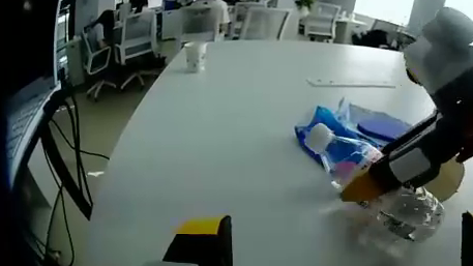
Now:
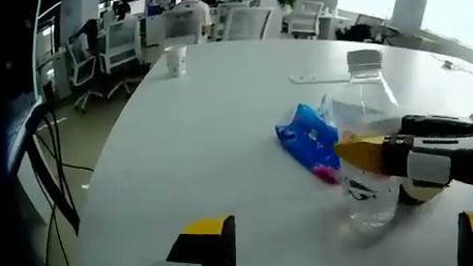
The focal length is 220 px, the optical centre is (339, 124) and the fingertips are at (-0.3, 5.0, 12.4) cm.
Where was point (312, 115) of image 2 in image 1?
[330, 117]
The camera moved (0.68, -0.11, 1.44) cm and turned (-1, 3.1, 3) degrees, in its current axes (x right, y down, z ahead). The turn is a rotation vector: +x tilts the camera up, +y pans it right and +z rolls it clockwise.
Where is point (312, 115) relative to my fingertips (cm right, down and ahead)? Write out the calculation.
In image 1: (330, 117)
Lens distortion: small
Without the rotation = (330, 117) rotated by (1, -3.1, -3) degrees = (318, 114)
Shift in x = 318 − 312 = 6 px, too small to triangulate
Depth ≈ 33.7 cm
Right of the camera ≈ -4.3 cm
Down from the camera ≈ -1.4 cm
Offset = (right, down, depth) − fingertips = (-4.3, -1.4, 33.7) − (-0.3, 5.0, 12.4) = (-4.0, -6.4, 21.3) cm
Between the fingers? no
